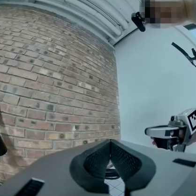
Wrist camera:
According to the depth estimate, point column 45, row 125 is 37.5 centimeters from the camera.
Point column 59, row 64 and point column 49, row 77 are 14.0 centimeters apart.
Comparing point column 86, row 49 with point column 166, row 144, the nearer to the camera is point column 166, row 144.
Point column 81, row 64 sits 67.3 centimeters from the camera.
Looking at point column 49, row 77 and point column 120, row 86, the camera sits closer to point column 49, row 77.
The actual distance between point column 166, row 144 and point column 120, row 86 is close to 85.2 centimeters.
